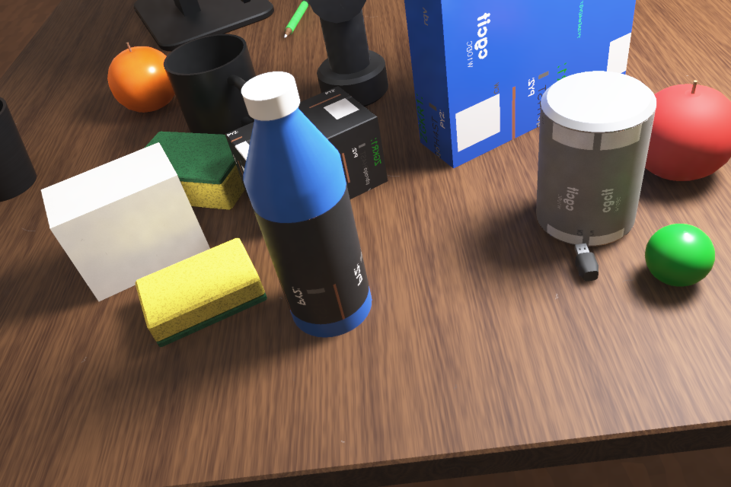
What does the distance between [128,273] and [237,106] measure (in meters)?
0.213

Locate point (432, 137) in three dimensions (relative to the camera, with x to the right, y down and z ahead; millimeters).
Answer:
(61, -98, 580)

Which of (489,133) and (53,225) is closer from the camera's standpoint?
(53,225)

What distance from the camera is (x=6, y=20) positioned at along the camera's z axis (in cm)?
373.5

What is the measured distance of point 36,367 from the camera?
1.555 ft

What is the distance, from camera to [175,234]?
0.514 metres

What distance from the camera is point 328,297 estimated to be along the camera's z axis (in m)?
0.423

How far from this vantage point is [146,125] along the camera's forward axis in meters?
0.715

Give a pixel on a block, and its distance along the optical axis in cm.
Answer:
(124, 221), 48.5 cm

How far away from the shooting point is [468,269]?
1.568 ft

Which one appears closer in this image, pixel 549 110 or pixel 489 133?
pixel 549 110

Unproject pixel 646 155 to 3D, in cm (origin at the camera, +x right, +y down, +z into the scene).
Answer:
(19.3, -6.1, 43.4)

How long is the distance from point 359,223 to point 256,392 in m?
0.175

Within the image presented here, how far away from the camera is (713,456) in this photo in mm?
1247

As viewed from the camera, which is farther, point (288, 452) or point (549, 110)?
point (549, 110)

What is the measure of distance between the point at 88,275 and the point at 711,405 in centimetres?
44.6

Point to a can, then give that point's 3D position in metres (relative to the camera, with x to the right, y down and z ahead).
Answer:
(592, 156), at (0.150, -0.058, 0.416)

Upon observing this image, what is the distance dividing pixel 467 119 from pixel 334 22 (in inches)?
6.76

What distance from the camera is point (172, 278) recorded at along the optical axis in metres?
0.485
